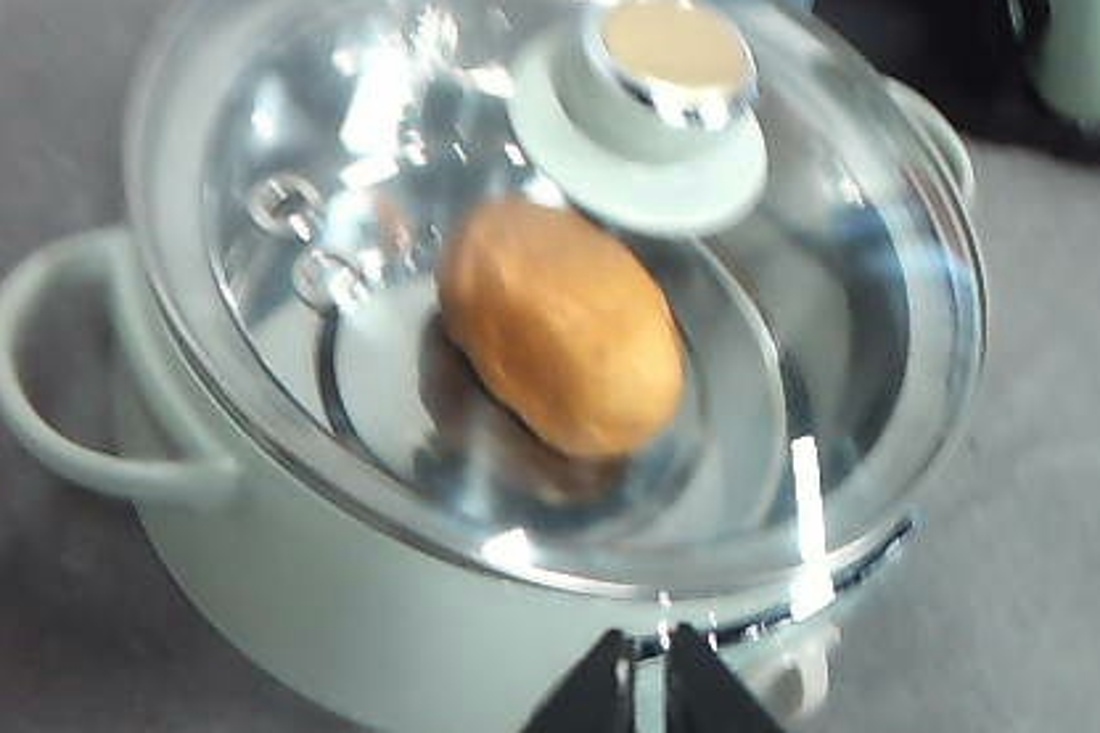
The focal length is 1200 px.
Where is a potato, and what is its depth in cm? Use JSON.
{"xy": [564, 326], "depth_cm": 36.2}
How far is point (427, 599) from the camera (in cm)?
27.9
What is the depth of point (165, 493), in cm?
27.6
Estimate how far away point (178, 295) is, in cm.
28.0
